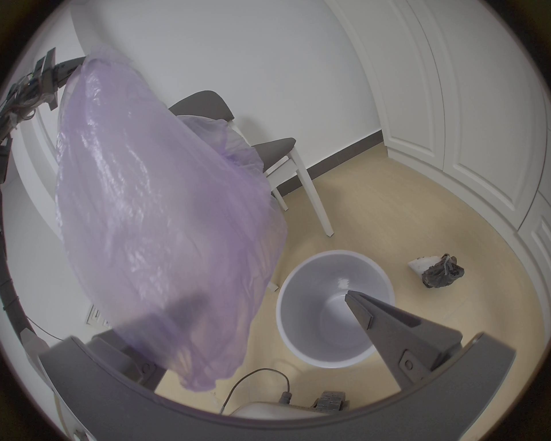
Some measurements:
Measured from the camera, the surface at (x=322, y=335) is 37.0 centimeters away.
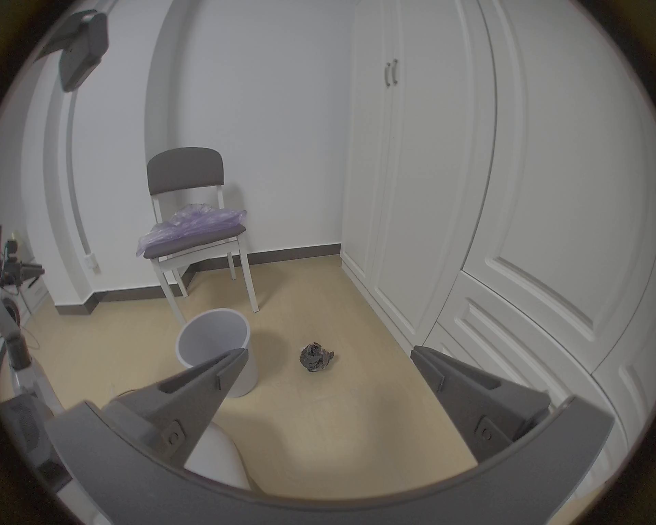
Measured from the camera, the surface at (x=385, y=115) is 54.5 centimeters away.
